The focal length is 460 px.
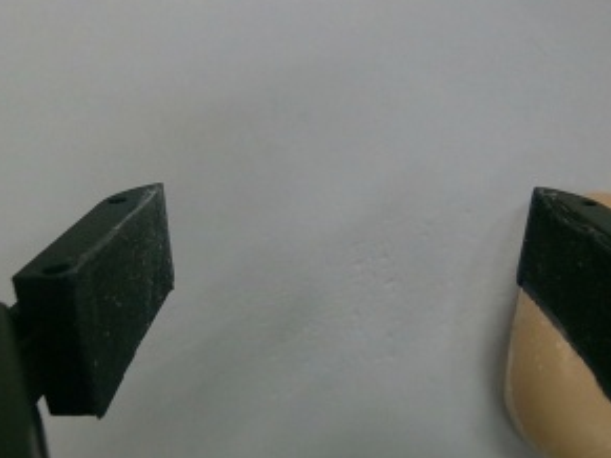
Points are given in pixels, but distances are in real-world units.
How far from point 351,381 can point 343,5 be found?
0.16 meters

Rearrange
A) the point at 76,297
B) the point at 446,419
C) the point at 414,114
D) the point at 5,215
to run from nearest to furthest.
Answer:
the point at 76,297 → the point at 446,419 → the point at 5,215 → the point at 414,114

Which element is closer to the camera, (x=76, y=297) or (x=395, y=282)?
(x=76, y=297)

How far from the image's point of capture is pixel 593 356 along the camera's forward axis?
7.9cm

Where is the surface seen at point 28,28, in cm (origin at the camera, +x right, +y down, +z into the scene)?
(-11.8, -8.6, 19.4)

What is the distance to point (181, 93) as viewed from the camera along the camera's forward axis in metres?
0.18

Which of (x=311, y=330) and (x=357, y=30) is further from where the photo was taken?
(x=357, y=30)

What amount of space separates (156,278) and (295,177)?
3.30 inches

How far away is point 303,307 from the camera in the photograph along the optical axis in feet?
0.49

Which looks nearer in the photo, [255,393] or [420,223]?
[255,393]

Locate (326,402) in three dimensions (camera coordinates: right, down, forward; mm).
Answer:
(7, 53, 140)

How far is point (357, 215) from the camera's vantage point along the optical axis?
0.542 ft

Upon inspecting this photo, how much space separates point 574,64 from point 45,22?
9.24 inches

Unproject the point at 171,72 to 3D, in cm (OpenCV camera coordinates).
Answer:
(-5.5, -6.5, 18.7)

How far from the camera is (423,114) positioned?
0.605 feet

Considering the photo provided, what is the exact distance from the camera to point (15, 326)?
0.07 metres

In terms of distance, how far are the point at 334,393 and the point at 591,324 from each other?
8.1 centimetres

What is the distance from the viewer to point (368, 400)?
14.0 cm

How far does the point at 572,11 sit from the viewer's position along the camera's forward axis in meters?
0.21

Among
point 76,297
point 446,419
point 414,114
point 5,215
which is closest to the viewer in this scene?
point 76,297

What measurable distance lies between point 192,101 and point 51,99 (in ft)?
0.18

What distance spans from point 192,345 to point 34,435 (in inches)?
3.74

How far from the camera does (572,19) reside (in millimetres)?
212
